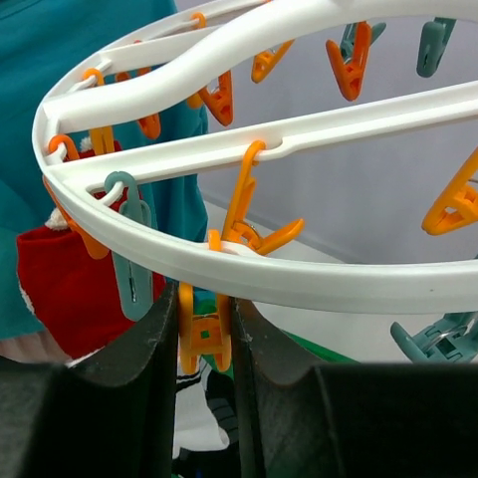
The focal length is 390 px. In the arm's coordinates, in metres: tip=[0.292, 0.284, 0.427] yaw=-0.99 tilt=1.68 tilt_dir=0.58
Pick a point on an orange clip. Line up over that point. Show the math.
Orange clip: at (203, 344)
Going straight down, the gripper lands at: (205, 442)
Offset right in the picture ≈ 0.000 m
Offset up in the picture ≈ -0.020 m, ignoring height (the point only appears above the landing spot because of the viewpoint)
Picture right, in the arm's axes = (cos(yaw), sin(yaw)) = (cos(-0.99), sin(-0.99)) = (0.549, -0.836)
Picture up, in the arm's axes = (-sin(yaw), cos(yaw)) = (0.836, 0.549)
Move = offset right × picture right + offset up × picture up = 0.000 × (0.549, -0.836) + (-0.020) × (0.836, 0.549) = (-0.017, -0.011) m
Goal = tip + move = (0.292, 0.284) + (-0.017, -0.011) = (0.275, 0.273) m
Length of the move = √((-0.017)² + (-0.011)²) = 0.02025 m
Lined up already (within 0.02 m)? 0.02025 ≥ 0.02, so no
